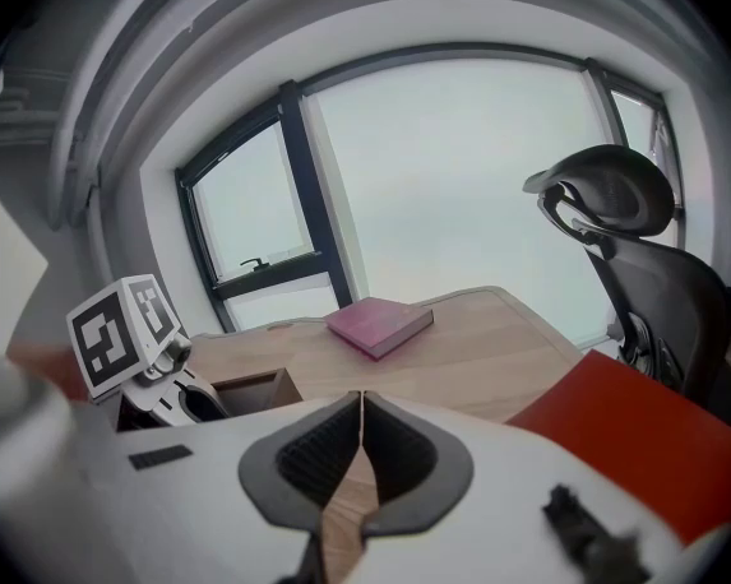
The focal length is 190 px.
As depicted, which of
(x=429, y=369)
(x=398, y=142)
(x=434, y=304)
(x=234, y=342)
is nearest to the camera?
(x=429, y=369)

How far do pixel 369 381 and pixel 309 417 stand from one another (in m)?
0.224

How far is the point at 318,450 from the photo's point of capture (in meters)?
0.061

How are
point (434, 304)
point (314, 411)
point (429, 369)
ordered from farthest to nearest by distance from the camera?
point (434, 304), point (429, 369), point (314, 411)

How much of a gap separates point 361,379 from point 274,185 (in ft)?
3.309

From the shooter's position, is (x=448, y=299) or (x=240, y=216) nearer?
(x=448, y=299)

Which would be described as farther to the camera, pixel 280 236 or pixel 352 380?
pixel 280 236

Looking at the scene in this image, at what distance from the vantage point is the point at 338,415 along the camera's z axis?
0.258ft

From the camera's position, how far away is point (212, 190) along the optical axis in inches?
35.99

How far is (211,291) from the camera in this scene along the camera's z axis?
1.053 m

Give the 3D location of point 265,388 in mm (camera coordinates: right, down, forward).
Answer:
(-104, 101, 175)

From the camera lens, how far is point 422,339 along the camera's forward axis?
34.4cm

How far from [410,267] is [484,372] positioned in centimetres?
70.8

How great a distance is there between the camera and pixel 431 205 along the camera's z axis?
0.790 metres

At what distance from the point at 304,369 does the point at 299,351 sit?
0.083 m

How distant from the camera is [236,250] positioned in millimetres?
1027

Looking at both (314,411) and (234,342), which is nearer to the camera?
(314,411)

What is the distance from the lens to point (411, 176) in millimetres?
766

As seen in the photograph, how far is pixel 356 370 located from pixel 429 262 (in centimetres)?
69.8

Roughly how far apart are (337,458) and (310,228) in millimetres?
865

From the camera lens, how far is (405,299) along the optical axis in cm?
94.9

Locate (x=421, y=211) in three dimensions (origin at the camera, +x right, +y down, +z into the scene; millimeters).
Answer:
(249, -360, 806)

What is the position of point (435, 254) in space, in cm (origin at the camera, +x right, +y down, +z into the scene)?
(32.3, -17.4, 85.5)
